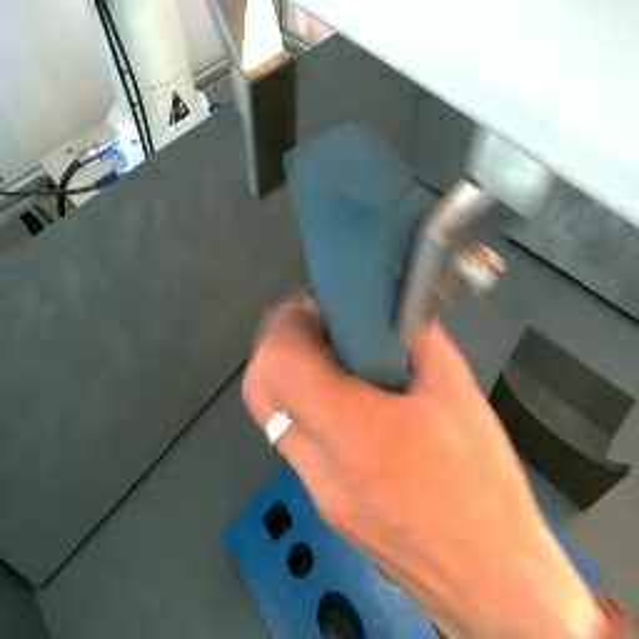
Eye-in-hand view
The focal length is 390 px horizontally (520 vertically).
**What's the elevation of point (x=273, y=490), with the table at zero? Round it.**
about 5 cm

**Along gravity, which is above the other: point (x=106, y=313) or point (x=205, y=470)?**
point (x=106, y=313)

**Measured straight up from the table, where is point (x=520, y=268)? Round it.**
about 0 cm

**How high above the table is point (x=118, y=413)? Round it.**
about 4 cm

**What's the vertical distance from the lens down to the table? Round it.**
about 40 cm

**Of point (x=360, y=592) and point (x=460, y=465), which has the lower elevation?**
point (x=360, y=592)

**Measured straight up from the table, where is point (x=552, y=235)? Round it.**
about 3 cm

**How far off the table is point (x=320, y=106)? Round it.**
about 13 cm

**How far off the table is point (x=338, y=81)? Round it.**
about 14 cm

